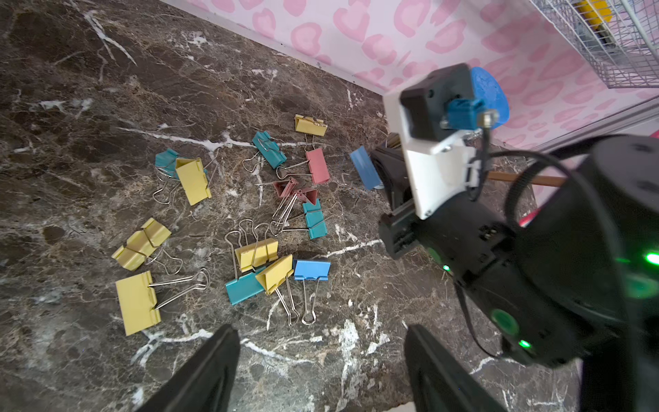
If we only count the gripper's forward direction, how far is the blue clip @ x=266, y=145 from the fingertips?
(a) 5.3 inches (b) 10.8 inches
(b)
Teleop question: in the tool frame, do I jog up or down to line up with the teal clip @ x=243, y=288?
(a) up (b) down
(b)
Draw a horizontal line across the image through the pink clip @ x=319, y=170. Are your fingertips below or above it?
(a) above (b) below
(b)
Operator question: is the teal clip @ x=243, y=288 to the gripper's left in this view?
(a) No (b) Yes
(b)
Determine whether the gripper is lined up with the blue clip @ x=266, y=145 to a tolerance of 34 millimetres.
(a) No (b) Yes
(a)
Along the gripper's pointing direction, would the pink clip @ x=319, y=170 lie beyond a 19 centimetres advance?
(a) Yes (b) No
(a)
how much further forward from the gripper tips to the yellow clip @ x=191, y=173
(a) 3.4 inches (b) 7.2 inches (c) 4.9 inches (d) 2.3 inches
(b)
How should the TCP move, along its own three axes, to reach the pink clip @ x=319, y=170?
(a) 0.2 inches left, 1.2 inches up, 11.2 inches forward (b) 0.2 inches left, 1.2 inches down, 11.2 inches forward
(b)
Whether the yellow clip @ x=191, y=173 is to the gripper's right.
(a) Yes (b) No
(b)
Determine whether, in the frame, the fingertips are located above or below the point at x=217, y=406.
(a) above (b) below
(a)
